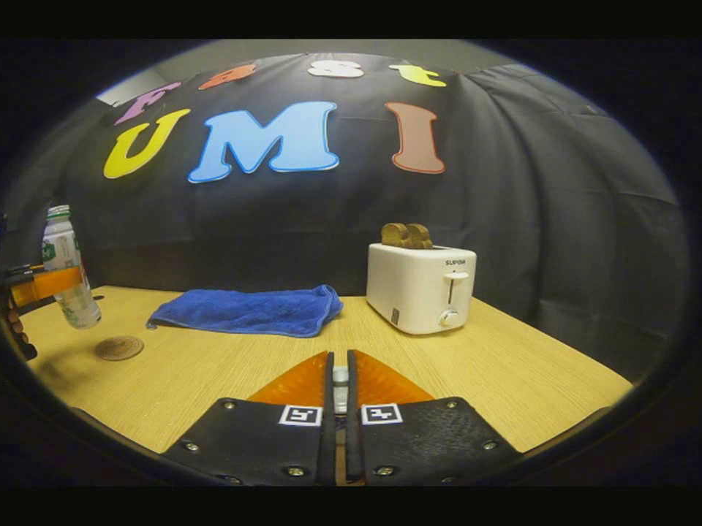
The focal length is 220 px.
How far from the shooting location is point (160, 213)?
394mm

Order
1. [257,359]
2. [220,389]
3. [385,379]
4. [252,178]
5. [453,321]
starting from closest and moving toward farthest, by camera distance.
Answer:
[385,379] → [220,389] → [257,359] → [453,321] → [252,178]

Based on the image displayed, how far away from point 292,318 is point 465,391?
0.311 m

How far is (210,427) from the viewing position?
0.039m

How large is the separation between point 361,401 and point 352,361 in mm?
43

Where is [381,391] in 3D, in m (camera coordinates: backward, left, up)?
(-0.085, -0.016, -0.066)

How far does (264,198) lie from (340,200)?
0.167 m

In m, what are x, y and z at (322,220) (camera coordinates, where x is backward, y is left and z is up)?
(-0.473, 0.059, 0.106)

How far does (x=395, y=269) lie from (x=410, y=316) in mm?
97

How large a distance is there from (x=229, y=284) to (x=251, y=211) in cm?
20.7

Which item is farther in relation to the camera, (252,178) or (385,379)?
(252,178)

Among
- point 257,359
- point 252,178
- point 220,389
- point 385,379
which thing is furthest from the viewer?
point 252,178

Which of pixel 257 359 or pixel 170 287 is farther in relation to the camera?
pixel 170 287

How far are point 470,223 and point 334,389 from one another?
1.966ft

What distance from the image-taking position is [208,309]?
0.327m

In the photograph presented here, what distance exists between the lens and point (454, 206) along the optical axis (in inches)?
20.58

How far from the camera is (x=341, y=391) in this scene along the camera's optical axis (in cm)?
8.9

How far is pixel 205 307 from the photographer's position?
32.6 cm

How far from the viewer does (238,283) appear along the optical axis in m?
0.477

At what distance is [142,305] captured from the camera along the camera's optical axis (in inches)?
13.82

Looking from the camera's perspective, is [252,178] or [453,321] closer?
[453,321]

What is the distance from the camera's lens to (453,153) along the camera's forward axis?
0.491 m

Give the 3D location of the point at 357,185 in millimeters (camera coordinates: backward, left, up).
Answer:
(-470, -20, 197)
